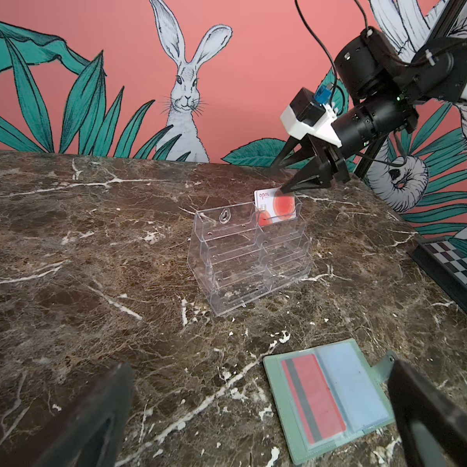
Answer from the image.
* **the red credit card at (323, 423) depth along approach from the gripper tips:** 11.2 cm
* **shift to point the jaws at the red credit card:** right by 7.9 cm and down by 23.8 cm
